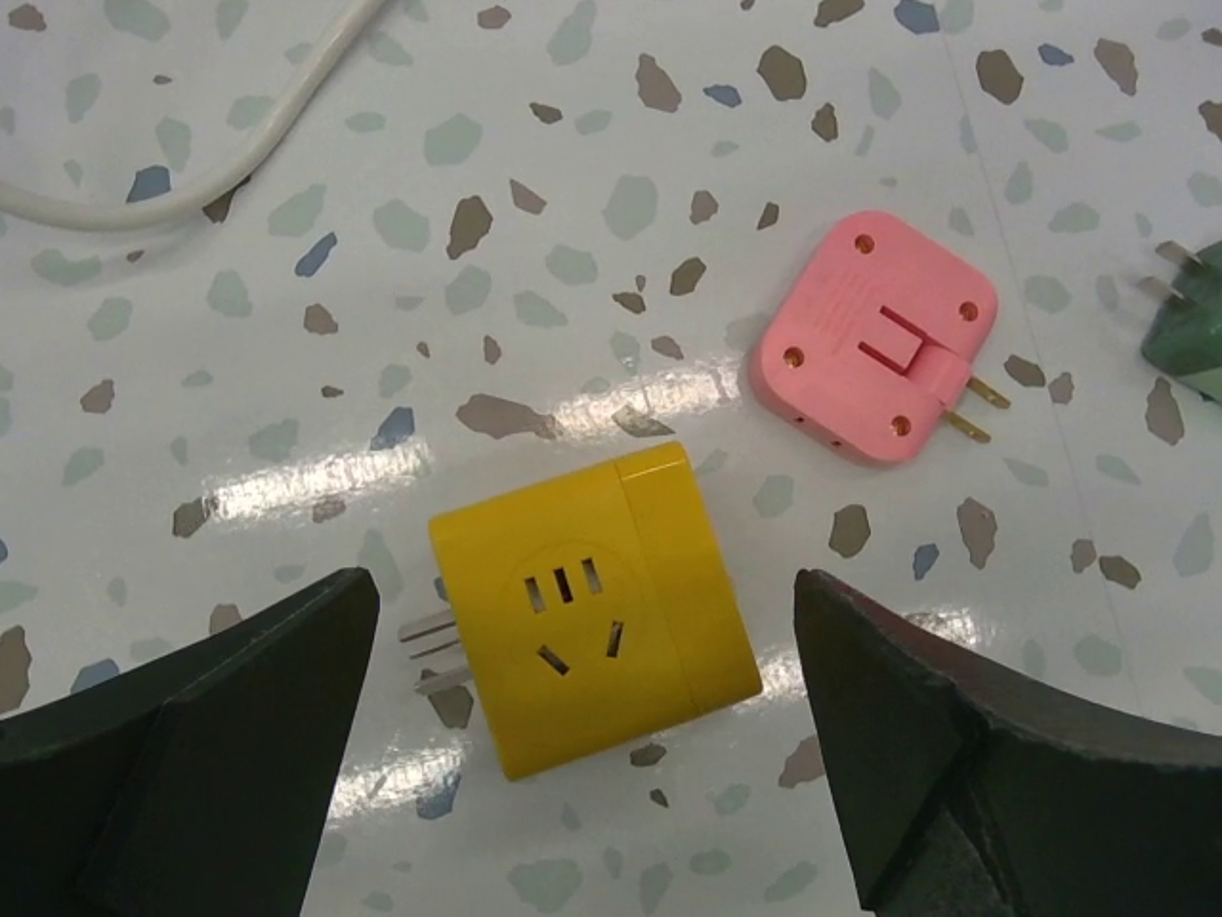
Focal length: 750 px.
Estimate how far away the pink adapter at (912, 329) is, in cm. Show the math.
Real span ≈ 6.6 cm
Edge pixels: (837, 448), (958, 258)
Apparent span = √((958 − 837)² + (448 − 258)²) = 225 px
Distance from the camera = focal length × real span ÷ apparent span = 750 × 6.6 ÷ 225 = 22.0 cm
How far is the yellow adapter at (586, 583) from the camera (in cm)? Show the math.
Real span ≈ 5.7 cm
Edge pixels: (552, 479), (637, 737)
Apparent span = √((637 − 552)² + (737 − 479)²) = 272 px
Distance from the camera = focal length × real span ÷ apparent span = 750 × 5.7 ÷ 272 = 15.7 cm
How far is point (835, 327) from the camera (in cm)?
21.0
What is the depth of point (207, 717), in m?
0.09
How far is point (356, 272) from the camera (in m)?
0.22
